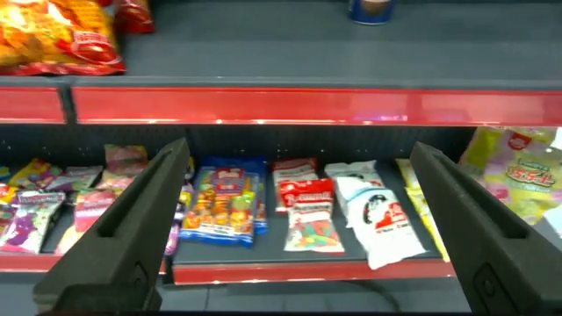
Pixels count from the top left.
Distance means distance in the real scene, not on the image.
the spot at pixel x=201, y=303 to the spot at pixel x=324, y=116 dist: 27.3 inches
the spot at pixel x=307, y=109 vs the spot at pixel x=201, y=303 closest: the spot at pixel x=307, y=109
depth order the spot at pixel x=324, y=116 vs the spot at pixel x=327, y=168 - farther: the spot at pixel x=327, y=168
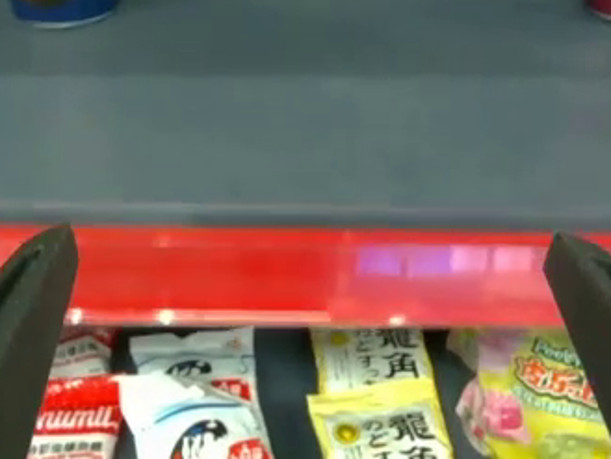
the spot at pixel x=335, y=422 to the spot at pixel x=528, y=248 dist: 13.9 inches
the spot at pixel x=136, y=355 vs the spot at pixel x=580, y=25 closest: the spot at pixel x=580, y=25
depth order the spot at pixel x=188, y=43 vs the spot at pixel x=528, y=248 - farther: the spot at pixel x=188, y=43
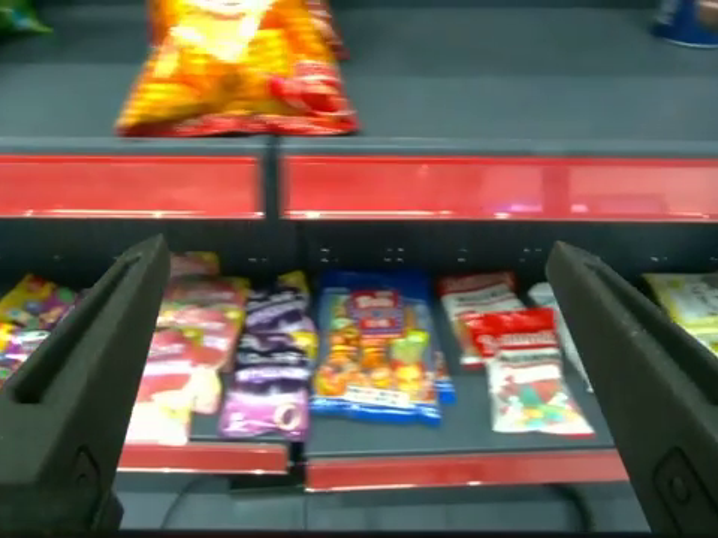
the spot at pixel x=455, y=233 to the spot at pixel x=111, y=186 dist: 18.3 inches
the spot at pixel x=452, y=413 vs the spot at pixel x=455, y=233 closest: the spot at pixel x=452, y=413
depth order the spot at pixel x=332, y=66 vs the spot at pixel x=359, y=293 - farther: the spot at pixel x=359, y=293
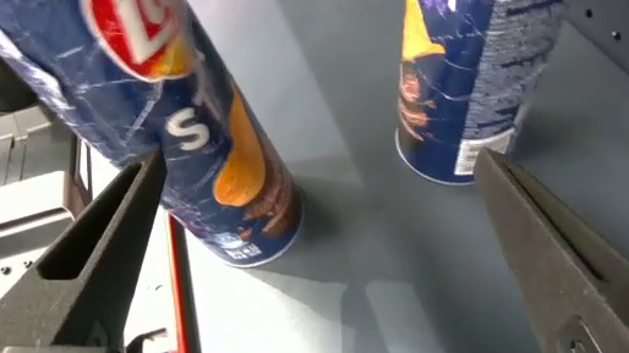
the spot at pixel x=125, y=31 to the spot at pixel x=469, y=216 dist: 6.8 inches
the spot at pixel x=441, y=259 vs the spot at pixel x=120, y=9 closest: the spot at pixel x=120, y=9
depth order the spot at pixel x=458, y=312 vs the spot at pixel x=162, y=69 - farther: the spot at pixel x=458, y=312
